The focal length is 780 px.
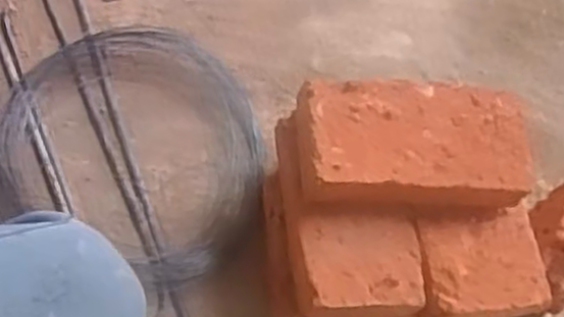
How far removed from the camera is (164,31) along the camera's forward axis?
87.7cm

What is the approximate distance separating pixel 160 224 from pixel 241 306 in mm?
119

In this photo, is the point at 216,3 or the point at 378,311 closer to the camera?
the point at 378,311

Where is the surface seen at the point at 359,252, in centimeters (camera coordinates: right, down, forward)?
(6.6, 8.2, 69.1)

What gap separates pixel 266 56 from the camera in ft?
3.07

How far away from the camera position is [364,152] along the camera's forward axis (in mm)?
678

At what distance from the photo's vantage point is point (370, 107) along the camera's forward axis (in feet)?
2.28

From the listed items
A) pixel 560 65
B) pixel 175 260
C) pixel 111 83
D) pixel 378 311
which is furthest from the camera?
pixel 560 65

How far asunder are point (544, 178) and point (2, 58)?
63.9 centimetres

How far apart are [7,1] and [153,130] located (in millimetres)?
236

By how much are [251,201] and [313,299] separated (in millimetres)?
197

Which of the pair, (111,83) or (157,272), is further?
(111,83)

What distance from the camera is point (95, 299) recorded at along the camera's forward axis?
521 mm

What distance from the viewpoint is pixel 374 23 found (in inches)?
39.02

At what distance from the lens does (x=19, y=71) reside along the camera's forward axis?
0.85 metres

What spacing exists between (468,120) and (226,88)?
28.8 cm

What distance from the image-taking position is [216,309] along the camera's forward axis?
0.78m

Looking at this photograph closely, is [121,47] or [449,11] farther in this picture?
[449,11]

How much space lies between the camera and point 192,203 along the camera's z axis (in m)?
0.83

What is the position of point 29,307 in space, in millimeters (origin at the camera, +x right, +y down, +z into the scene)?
(-167, 98, 493)

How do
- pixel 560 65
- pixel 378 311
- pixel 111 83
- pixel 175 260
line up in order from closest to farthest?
1. pixel 378 311
2. pixel 175 260
3. pixel 111 83
4. pixel 560 65

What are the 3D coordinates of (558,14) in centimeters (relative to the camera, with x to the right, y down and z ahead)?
(33.7, -17.6, 103.3)

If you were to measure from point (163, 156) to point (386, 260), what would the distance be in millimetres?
288
